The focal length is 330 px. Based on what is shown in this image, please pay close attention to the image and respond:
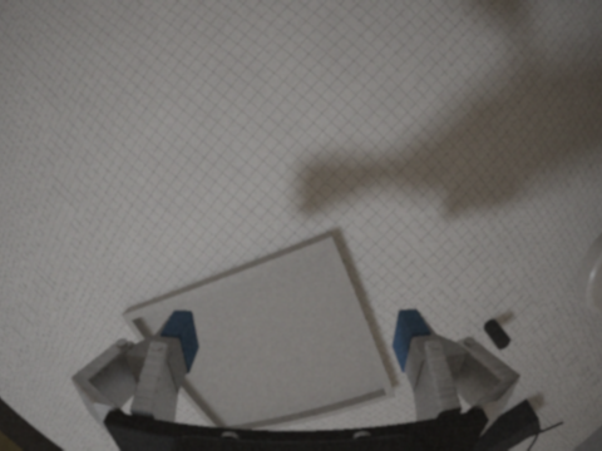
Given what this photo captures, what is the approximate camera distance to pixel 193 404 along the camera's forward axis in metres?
0.274

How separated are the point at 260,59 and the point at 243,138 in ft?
0.178

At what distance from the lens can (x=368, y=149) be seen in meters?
0.209

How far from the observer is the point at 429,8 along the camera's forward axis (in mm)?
176

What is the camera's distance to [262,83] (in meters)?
0.196

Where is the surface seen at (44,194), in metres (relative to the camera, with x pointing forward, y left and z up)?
(0.221, 0.223, 0.027)

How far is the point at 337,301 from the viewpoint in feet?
0.796

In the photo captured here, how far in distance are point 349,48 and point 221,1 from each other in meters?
0.092

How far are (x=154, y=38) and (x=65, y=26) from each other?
0.090 metres

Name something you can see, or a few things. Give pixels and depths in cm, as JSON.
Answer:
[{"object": "block", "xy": [509, 429], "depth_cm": 27.6}, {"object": "cap", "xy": [497, 333], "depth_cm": 23.3}, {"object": "tray", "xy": [275, 340], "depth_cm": 25.5}]

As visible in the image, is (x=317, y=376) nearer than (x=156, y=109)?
No

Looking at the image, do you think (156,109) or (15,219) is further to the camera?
(15,219)

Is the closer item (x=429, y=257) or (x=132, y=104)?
(x=132, y=104)

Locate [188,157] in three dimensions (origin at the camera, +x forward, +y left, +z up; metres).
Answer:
(0.212, 0.077, 0.047)

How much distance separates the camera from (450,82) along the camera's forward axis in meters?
0.192

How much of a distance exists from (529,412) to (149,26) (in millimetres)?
533

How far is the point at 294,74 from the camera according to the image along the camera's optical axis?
0.194m

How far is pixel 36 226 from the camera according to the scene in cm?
23.0
